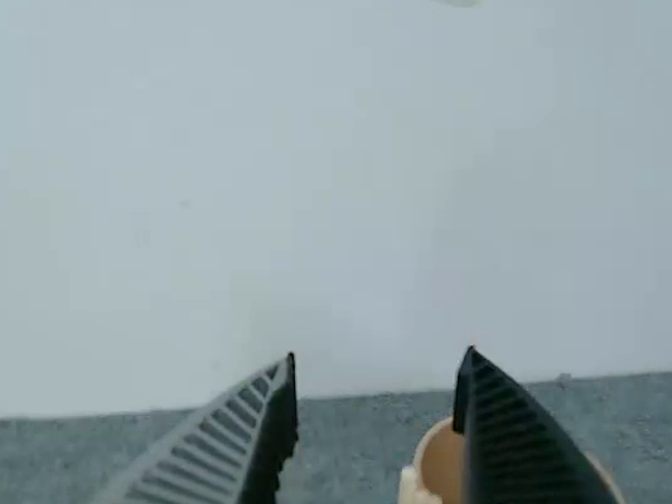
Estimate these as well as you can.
depth offset the surface at 211,328 relative to the surface at 35,164 (centimeters): 8.0
3D distance between the surface at 211,328 and the surface at 286,333 (centimeters): 6.0
the surface at 469,58 depth from viewpoint (centimeters): 37.8
the surface at 416,330 distance to camera (centimeters): 48.2
the surface at 286,333 camera depth (centimeters): 45.8
depth of the surface at 497,326 (centimeters): 49.7
